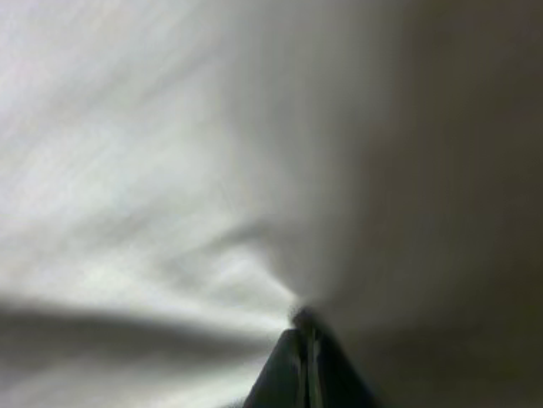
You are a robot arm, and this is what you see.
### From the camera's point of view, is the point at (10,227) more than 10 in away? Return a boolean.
false

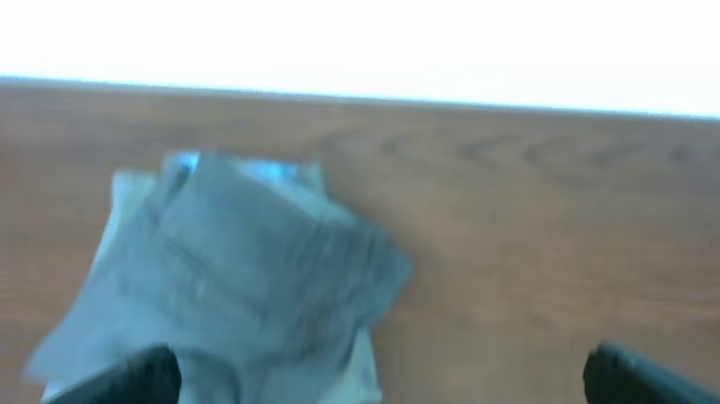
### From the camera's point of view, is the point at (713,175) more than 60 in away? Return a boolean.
false

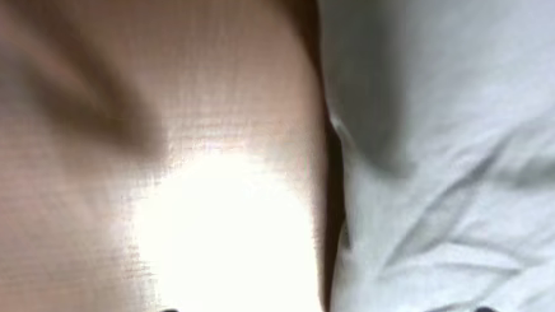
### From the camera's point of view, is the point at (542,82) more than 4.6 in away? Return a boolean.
true

